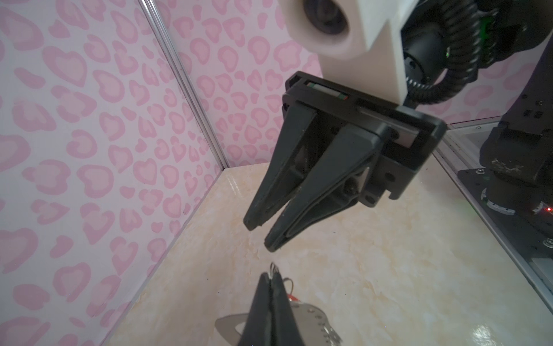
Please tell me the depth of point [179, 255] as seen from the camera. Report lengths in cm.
51.4 centimeters
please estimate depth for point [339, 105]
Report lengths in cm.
11.8 centimeters
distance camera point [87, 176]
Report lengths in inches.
16.6 inches
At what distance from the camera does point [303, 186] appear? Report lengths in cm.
10.9 centimeters
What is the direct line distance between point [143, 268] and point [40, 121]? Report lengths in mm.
371 millimeters
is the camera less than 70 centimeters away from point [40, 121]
Yep
